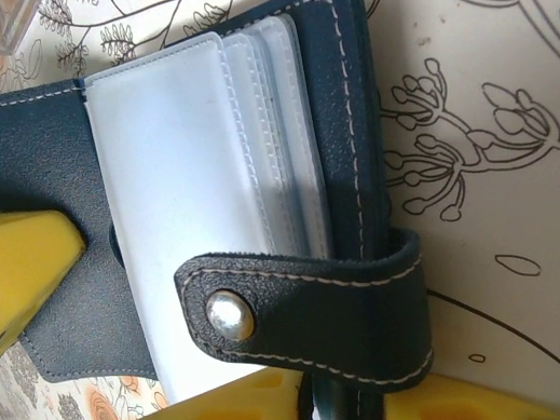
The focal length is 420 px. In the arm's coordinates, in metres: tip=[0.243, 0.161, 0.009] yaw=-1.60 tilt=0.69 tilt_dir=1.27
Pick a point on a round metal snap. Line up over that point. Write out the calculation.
Round metal snap: pixel (229, 313)
Where the gripper would land: (341, 377)
Error right in the image ≈ -0.004 m
Error up in the image ≈ 0.025 m
Image right, in the arm's axes = (cos(yaw), sin(yaw)) = (cos(-1.60), sin(-1.60)) = (-0.029, -1.000)
Image up, in the arm's axes = (-sin(yaw), cos(yaw)) = (1.000, -0.029)
Move = error right × image right + error up × image up = -0.004 × (-0.029, -1.000) + 0.025 × (1.000, -0.029) = (0.025, 0.003) m
Target = tip + move = (0.243, 0.161) + (0.025, 0.003) = (0.268, 0.164) m
Length of the move = √(0.025² + 0.003²) = 0.025 m
Lined up already (within 0.02 m)? 0.025 ≥ 0.02, so no
